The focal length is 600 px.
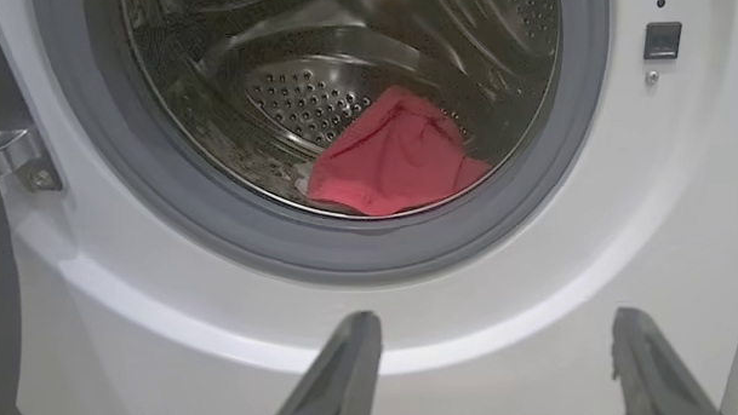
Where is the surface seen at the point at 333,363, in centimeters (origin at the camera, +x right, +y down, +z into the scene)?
(-0.5, 2.4, 9.5)

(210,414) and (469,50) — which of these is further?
(469,50)

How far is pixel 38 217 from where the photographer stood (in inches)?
17.85

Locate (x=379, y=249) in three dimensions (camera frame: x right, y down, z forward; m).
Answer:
(0.009, 0.032, 0.456)

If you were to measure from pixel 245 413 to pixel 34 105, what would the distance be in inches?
10.73

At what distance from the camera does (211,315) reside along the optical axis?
19.24 inches

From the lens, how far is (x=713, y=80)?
1.114 feet

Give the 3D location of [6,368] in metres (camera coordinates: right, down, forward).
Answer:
(-0.212, 0.097, 0.401)

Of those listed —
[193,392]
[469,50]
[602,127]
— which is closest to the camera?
[602,127]

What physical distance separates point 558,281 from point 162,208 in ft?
0.927

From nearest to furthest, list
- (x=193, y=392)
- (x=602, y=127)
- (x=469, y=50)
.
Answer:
(x=602, y=127)
(x=193, y=392)
(x=469, y=50)

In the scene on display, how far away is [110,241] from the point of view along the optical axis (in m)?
0.461

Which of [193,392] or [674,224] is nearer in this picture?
[674,224]

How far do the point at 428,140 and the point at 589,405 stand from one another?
0.284 meters

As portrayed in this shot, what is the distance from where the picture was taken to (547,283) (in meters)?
0.443

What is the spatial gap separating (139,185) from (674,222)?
1.184 feet

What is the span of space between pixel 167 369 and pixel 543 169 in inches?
12.90

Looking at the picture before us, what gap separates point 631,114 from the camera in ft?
1.214

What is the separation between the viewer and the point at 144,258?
0.466m

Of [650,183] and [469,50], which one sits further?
[469,50]

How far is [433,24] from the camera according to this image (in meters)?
0.701

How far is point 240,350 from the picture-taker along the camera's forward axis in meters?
0.491

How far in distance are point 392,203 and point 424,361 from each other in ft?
0.456
